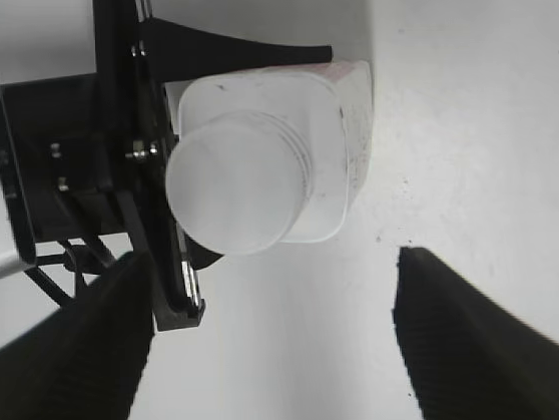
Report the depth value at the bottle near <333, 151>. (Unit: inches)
about 6.3 in
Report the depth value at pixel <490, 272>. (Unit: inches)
about 10.3 in
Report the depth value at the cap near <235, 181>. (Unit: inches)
about 5.6 in
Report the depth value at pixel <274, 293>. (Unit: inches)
about 12.4 in
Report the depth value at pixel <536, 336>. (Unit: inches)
about 3.2 in
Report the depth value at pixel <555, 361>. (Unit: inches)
about 2.9 in
